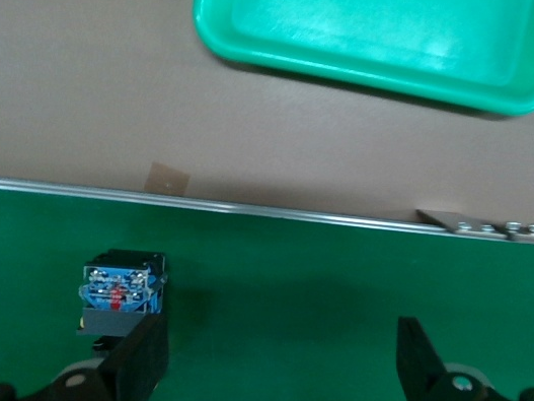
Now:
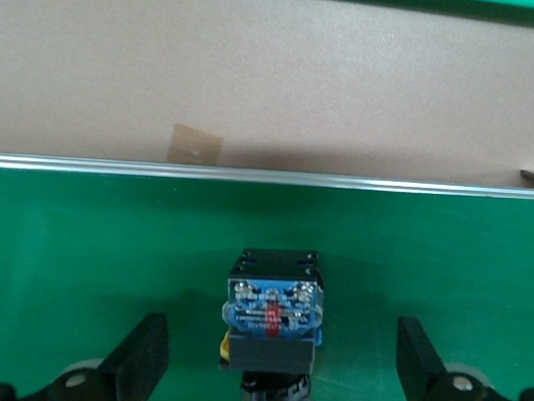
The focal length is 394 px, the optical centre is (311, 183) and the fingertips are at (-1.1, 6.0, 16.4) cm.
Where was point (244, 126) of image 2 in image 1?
[207, 166]
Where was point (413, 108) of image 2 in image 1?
[336, 159]
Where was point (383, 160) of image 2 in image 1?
[313, 197]
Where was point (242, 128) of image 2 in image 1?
[206, 168]
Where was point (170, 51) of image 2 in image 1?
[153, 107]
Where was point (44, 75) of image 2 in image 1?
[49, 119]
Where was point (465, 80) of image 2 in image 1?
[375, 141]
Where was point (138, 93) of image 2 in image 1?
[125, 137]
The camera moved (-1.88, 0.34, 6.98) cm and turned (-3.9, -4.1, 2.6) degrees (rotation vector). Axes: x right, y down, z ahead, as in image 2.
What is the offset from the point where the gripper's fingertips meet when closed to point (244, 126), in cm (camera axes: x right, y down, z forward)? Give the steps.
Same point in image 1: (207, 166)
Lens distortion: small
Without the rotation = (207, 166) rotated by (3.9, 4.1, -2.6) degrees = (235, 144)
Parallax in y = 144 − 126 = 18 px
Pixels from centre = 144 − 183 = -39 px
Depth = (focal length × move down − pixels from centre × move ahead) / parallax = (394 × 0.34 − (-39) × 6.98) / 18 = (133.96 − (-272.22)) / 18 = 406.18 / 18 = 22.6 cm
Right of the camera = (x − centre x) × depth / focal length = (244 − 311) × 22.6 / 394 = -3.8 cm
Down from the camera = (y − centre y) × depth / focal length = (126 − 183) × 22.6 / 394 = -3.3 cm
Offset = (right, down, depth) − fingertips = (-3.8, -3.3, 22.6) − (-1.1, 6.0, 16.4) = (-2.7, -9.3, 6.2) cm
Is that point where the fingertips would close? no
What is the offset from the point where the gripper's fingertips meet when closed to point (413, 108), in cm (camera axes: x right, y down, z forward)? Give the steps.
Same point in image 1: (336, 159)
Lens distortion: small
Without the rotation = (336, 159) rotated by (3.9, 4.1, -2.6) degrees = (363, 130)
Parallax in x = 363 − 413 = -50 px
Pixels from centre = 363 − 311 = 52 px
Depth = (focal length × move right − pixels from centre × move ahead) / parallax = (394 × (-1.88) − 52 × 6.98) / (-50) = (-740.72 − 362.96) / (-50) = -1103.68 / (-50) = 22.1 cm
Right of the camera = (x − centre x) × depth / focal length = (413 − 311) × 22.1 / 394 = 5.7 cm
Down from the camera = (y − centre y) × depth / focal length = (108 − 183) × 22.1 / 394 = -4.2 cm
Offset = (right, down, depth) − fingertips = (5.7, -4.2, 22.1) − (-1.1, 6.0, 16.4) = (6.8, -10.2, 5.7) cm
Is that point where the fingertips would close? no
